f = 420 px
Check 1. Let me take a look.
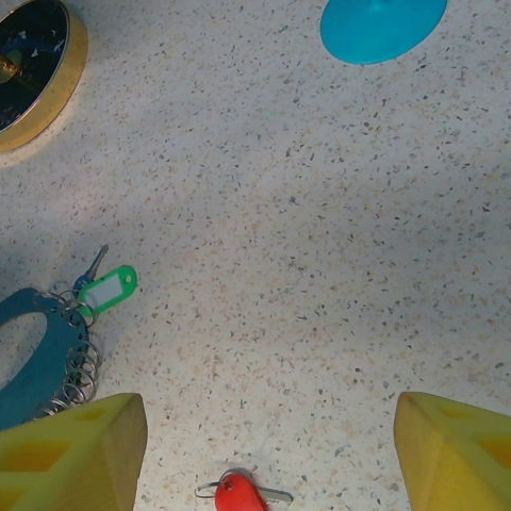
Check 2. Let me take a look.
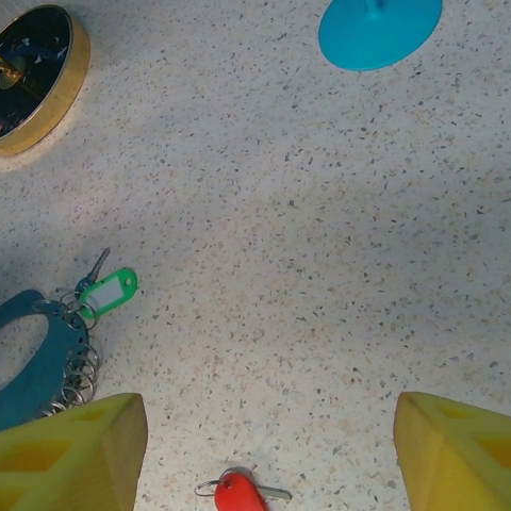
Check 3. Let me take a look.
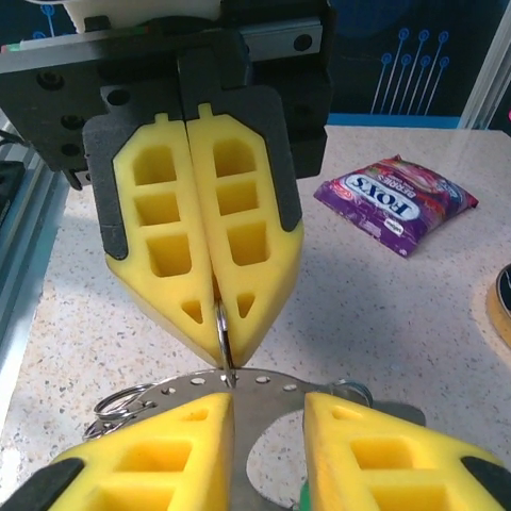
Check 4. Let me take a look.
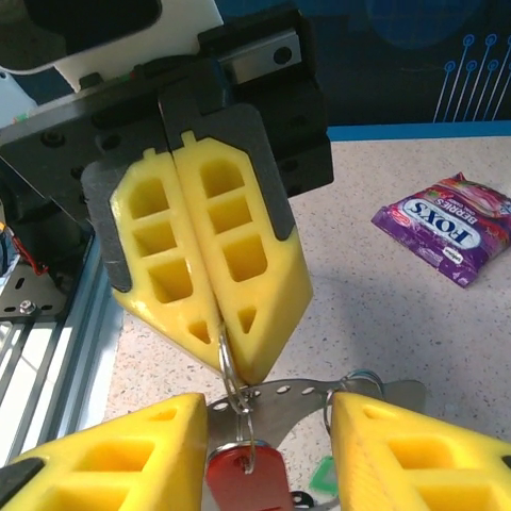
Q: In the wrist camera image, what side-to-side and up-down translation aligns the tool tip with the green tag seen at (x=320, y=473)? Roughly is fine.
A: right: 4 centimetres, down: 20 centimetres
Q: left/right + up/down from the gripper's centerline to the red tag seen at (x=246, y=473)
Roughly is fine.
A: left: 1 centimetre, down: 3 centimetres
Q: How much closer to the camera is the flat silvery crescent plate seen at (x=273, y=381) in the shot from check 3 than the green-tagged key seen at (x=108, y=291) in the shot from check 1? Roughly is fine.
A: 17 centimetres
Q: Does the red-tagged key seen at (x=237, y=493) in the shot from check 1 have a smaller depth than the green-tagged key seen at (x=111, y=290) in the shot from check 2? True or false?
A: true
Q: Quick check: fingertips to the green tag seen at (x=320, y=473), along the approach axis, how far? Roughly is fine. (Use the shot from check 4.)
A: 13 centimetres
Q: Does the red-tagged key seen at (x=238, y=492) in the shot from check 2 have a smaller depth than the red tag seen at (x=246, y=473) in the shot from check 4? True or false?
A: false
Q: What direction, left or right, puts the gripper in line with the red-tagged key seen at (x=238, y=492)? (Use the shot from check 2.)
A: left
